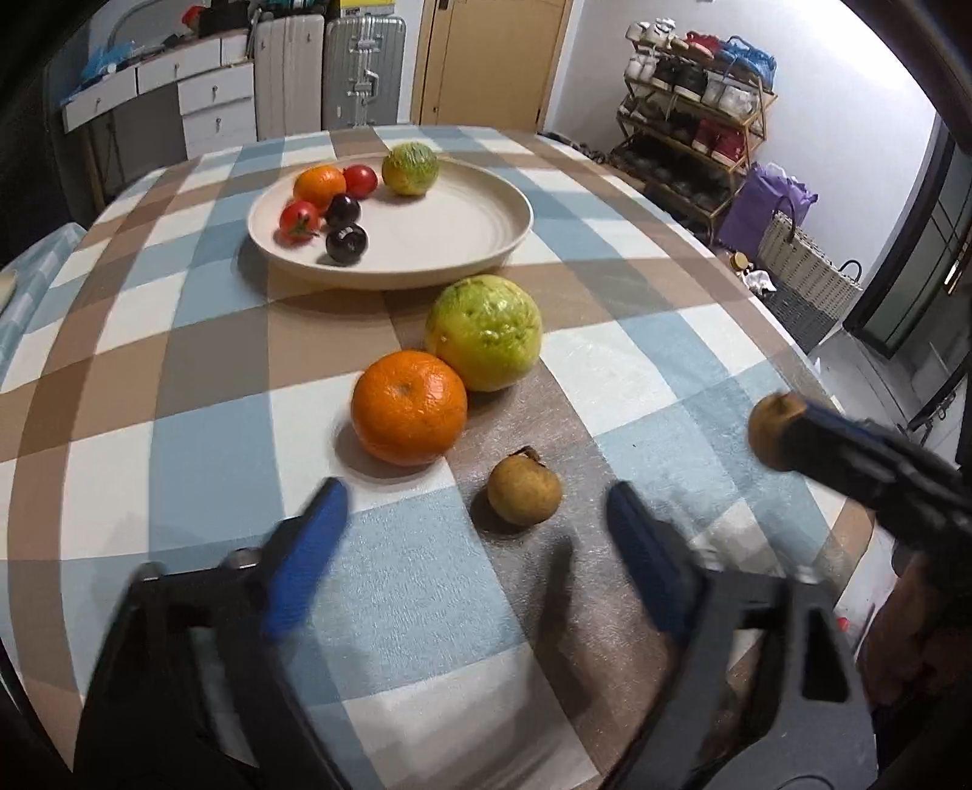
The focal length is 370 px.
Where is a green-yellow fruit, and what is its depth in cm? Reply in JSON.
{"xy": [484, 327], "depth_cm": 13.4}
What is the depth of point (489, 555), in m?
0.122
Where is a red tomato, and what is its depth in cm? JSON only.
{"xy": [302, 217], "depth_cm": 20.3}
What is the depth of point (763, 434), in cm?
9.5
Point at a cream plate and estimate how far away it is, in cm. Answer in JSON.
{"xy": [457, 231], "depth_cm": 25.1}
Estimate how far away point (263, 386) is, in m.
0.151
